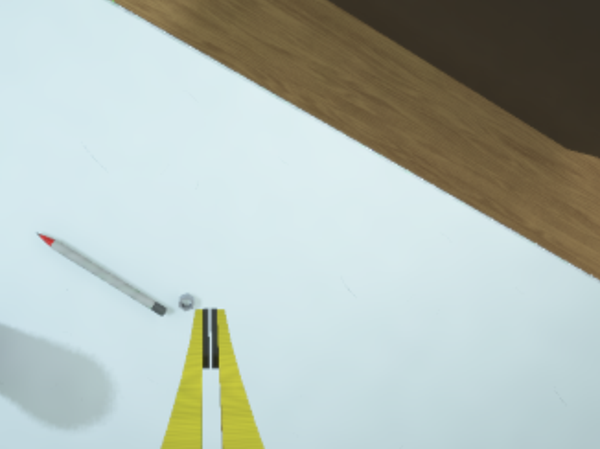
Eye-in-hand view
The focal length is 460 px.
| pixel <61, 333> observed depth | 38.6 cm. |
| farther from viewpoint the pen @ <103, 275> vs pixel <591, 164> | Pixel <591, 164>. |
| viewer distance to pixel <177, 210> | 36.5 cm. |
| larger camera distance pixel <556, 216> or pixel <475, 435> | Pixel <556, 216>. |
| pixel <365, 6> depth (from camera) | 84.0 cm. |
